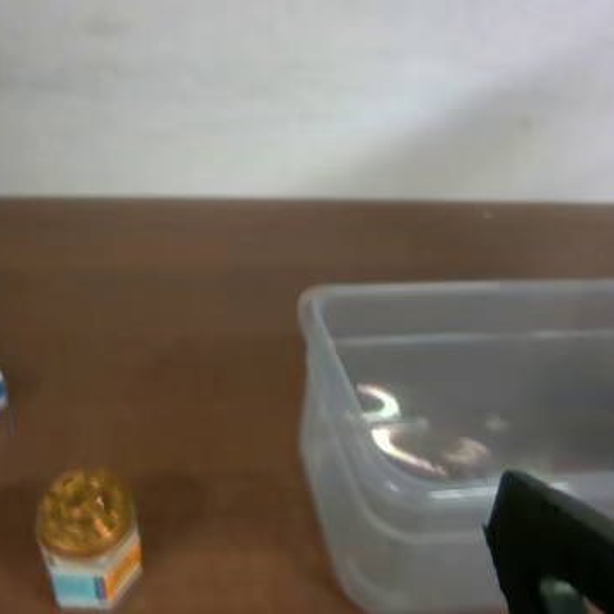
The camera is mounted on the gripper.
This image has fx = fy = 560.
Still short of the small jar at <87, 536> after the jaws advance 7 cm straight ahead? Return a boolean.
true
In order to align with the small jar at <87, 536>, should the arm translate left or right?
I'd say left.
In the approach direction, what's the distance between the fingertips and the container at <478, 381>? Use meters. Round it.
0.21 m in the pointing direction.
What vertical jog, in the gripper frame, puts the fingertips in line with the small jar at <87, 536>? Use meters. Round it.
The gripper should go 0.11 m down.
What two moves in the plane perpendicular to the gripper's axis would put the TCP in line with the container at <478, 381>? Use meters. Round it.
You'd move 0.15 m right and 0.12 m down.
